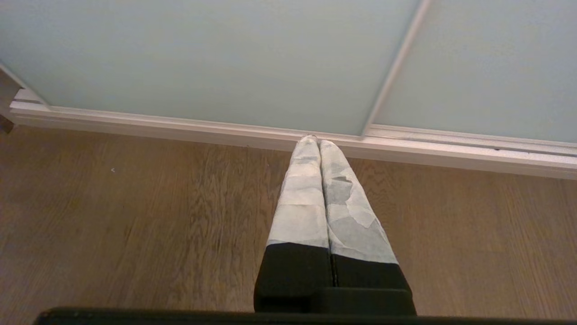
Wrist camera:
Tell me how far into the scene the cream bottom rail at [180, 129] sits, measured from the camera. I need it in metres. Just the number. 0.743
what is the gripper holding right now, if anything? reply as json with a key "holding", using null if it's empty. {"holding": null}
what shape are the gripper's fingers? they're long and taper toward narrow, rounded tips.
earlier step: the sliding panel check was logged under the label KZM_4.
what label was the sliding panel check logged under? KZM_4
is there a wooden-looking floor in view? yes, there's a brown wood-grain floor.
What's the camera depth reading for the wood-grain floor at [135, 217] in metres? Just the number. 0.685
